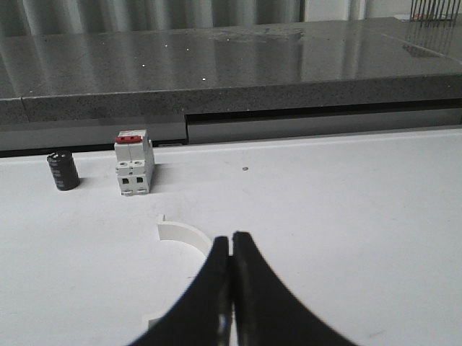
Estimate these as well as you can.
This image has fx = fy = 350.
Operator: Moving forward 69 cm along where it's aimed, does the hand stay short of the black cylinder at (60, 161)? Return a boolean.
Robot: False
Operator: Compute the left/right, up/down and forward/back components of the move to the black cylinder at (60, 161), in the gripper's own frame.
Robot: Left: 22.2 cm, down: 8.7 cm and forward: 33.3 cm
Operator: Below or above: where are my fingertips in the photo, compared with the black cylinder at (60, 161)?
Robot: Below
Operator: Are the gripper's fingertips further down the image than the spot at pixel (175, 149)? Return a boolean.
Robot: True
